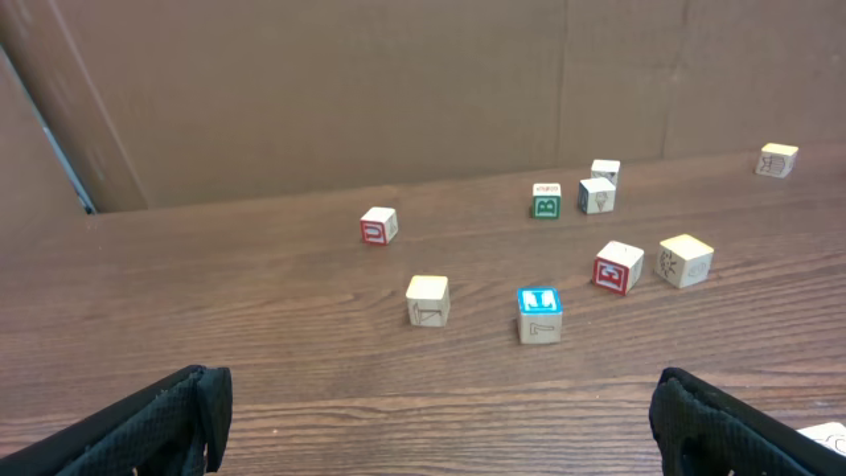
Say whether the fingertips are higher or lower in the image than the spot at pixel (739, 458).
higher
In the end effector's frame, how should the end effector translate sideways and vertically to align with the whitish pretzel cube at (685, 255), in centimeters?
right: 21.4 centimeters, then down: 9.4 centimeters
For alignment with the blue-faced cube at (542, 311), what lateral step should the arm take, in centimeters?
right: 8.6 centimeters
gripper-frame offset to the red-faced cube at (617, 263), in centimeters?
right: 15.9 centimeters, then down: 10.0 centimeters, then forward: 23.6 centimeters
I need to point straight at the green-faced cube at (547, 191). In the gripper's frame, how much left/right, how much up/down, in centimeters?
right: 13.6 centimeters, then down: 8.9 centimeters
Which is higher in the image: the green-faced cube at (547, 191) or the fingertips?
the green-faced cube at (547, 191)
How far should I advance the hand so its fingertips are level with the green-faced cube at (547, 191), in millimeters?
roughly 380 millimeters
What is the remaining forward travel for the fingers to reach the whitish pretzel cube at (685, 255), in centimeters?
roughly 23.8 centimeters
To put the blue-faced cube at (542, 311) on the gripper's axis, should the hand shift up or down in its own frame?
down
